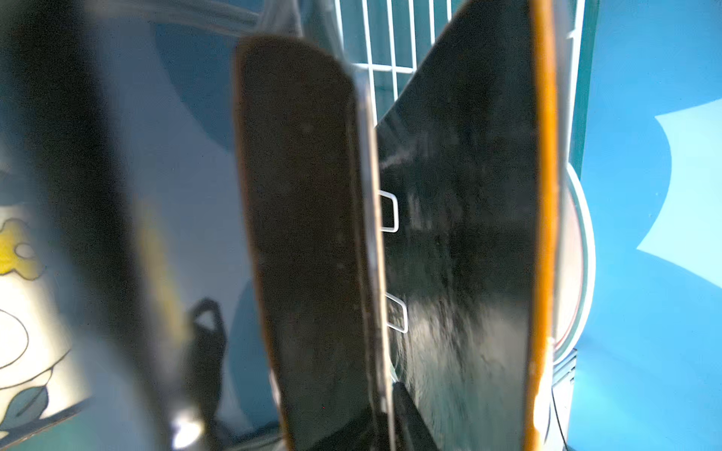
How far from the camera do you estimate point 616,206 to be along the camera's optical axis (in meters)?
0.476

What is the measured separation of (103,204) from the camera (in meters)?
0.167

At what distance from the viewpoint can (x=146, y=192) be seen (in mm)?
177

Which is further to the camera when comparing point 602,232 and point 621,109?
point 602,232

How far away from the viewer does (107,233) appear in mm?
170

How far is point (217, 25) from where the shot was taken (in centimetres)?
17.6

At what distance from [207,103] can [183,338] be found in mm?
171

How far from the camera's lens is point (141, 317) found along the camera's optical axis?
0.616 ft

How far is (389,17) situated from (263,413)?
0.370 metres

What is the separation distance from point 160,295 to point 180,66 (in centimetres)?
15.4

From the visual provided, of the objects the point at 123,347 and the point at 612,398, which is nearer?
the point at 123,347

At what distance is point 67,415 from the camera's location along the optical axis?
17.8 cm

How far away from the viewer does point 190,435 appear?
21.9cm

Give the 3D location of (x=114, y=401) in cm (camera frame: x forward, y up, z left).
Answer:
(19.0, -11.4, 18.3)

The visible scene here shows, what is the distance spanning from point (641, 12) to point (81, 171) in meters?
0.730

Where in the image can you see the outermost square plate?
(305,234)

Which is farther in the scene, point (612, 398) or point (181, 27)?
point (612, 398)

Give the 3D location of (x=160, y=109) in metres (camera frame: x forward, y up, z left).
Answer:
(0.172, 0.084, 0.134)
